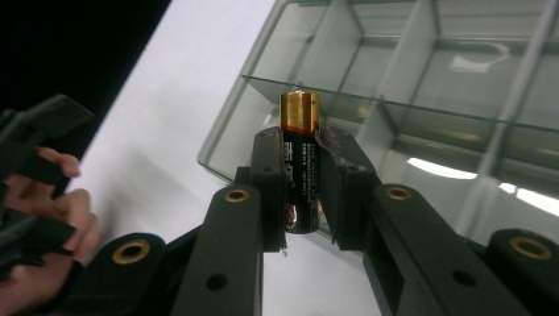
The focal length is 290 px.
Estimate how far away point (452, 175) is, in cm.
13.9
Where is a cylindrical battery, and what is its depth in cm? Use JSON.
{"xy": [299, 108], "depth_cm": 9.0}
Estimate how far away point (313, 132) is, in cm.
9.3
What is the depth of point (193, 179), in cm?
24.7
